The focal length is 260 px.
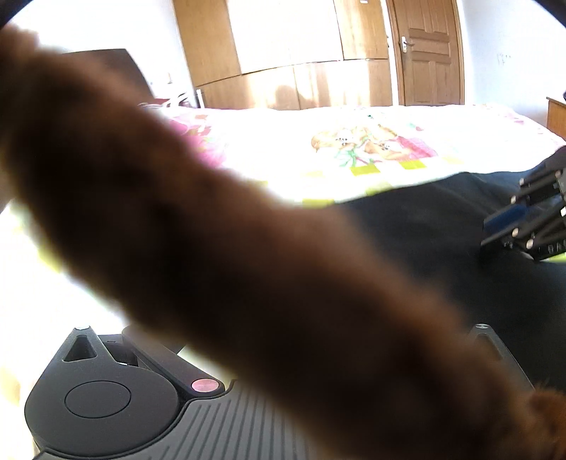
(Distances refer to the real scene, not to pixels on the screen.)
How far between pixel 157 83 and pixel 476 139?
5.541ft

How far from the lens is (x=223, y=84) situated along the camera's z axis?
184.7cm

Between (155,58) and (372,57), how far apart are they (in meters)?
1.66

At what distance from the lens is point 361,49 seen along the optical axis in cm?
166.3

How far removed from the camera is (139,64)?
1.08 meters

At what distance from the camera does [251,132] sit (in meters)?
0.84

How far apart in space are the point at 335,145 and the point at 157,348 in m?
0.66

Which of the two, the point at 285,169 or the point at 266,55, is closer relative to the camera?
the point at 285,169

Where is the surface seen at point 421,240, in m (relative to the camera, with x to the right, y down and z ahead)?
(0.172, -0.004, 0.303)

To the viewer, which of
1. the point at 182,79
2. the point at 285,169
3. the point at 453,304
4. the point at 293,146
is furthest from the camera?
the point at 182,79

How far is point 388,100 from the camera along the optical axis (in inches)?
76.35

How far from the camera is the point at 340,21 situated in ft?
4.97

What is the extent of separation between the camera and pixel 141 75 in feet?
3.19

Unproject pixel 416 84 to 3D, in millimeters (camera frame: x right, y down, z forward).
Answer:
(1425, -1717, 2217)

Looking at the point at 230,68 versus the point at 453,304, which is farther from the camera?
the point at 230,68

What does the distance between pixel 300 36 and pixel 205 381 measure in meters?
2.27

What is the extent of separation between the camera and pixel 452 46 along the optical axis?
6.156 feet
